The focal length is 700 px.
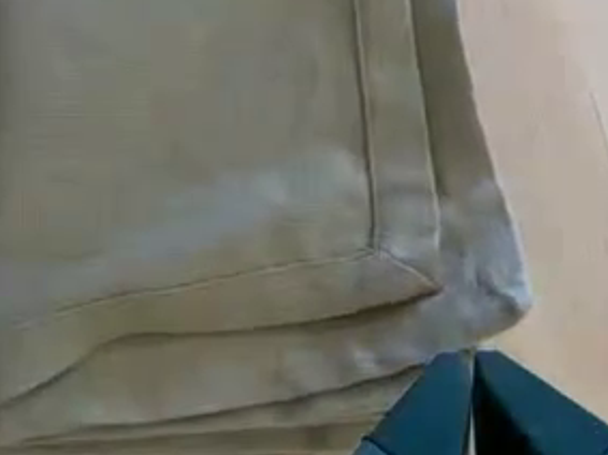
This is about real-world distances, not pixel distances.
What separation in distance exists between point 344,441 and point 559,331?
6.8cm

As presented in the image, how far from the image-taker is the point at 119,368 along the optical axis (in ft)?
0.560

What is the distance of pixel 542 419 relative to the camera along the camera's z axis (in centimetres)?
7.5

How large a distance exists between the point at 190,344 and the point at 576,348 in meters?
0.106

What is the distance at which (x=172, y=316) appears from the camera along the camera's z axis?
0.559ft

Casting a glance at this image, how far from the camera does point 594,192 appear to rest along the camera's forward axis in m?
0.201

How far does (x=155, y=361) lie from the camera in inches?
6.75

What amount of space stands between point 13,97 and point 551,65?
0.487ft

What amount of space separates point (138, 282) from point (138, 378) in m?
0.023

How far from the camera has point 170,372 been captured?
0.558ft

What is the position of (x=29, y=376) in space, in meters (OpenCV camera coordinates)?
(-0.059, 0.033, 0.163)

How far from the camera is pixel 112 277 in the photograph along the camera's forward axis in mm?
172

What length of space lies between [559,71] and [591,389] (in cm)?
9.7

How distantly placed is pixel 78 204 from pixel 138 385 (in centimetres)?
4.7

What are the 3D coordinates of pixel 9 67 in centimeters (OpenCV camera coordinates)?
(-7.0, -3.9, 18.8)

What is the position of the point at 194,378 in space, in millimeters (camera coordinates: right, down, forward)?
(-25, 36, 169)

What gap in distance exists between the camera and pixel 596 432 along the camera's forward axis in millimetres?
71

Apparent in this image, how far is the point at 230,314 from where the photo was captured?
171mm
